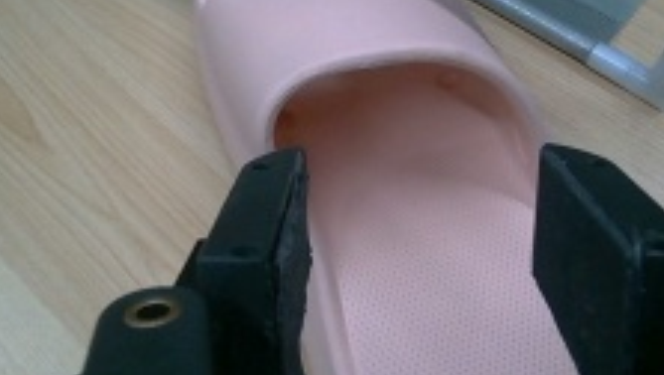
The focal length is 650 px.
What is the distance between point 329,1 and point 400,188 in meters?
0.07

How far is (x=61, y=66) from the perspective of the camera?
28.6 centimetres

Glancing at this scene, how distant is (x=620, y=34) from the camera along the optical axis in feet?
0.87

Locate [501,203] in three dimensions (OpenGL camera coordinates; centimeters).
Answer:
(5.5, -0.5, -20.9)

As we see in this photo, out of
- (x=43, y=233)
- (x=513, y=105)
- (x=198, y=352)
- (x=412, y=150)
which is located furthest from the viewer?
(x=43, y=233)

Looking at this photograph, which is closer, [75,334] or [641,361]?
[641,361]

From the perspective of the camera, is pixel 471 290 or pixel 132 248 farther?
pixel 132 248

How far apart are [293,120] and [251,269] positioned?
0.16 meters

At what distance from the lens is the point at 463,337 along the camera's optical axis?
0.614 feet

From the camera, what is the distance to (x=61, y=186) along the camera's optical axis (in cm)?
25.9

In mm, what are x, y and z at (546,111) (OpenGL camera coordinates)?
(86, 30, -253)

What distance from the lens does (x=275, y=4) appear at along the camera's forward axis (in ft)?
0.67

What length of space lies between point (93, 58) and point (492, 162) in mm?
179

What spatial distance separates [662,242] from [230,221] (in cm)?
5.1

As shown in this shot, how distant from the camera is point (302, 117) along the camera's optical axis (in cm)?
23.3

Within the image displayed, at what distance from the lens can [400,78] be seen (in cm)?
24.4

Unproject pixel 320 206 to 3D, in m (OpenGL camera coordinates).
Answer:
(-0.004, -0.006, -0.213)

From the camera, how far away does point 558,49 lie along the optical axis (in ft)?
0.87

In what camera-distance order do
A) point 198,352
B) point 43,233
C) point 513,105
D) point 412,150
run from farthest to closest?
point 43,233 > point 412,150 > point 513,105 > point 198,352

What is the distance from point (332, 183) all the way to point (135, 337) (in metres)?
0.16

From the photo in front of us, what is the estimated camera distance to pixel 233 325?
2.93 inches

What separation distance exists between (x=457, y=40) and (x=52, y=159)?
173 millimetres

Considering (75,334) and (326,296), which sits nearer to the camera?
(326,296)
